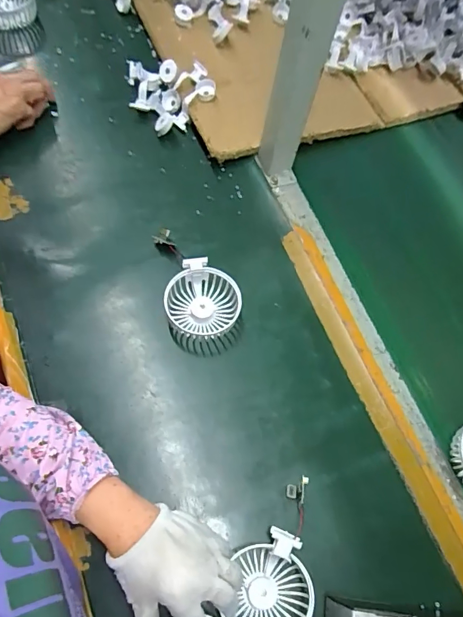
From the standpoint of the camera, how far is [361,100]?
0.737 meters

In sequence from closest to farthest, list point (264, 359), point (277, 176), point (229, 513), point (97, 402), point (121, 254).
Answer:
point (229, 513) < point (97, 402) < point (264, 359) < point (121, 254) < point (277, 176)

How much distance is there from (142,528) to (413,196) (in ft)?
2.006

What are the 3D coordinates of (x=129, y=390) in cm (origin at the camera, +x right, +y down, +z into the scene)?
(-11.9, 9.9, 46.7)

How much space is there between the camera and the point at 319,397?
0.492 m

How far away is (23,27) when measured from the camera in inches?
28.46

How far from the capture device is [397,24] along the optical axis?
76.8 centimetres

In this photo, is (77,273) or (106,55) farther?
(106,55)

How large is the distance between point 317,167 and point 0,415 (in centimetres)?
55.7

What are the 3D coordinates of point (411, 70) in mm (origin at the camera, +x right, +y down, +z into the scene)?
(269, -345, 764)

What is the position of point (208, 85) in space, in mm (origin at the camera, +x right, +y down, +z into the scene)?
(-39, -301, 676)

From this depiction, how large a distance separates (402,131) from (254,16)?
300 mm

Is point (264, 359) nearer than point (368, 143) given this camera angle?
Yes

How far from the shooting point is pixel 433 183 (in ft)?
2.319

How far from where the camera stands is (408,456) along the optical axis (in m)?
0.461

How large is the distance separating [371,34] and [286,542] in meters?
0.767

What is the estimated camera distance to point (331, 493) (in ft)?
1.389

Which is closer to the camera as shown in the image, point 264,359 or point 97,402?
point 97,402

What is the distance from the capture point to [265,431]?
0.464 meters

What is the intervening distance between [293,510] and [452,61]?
0.714 m

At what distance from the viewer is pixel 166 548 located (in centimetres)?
32.5

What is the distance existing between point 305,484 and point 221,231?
0.342 meters

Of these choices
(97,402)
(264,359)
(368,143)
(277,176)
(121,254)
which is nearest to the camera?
(97,402)
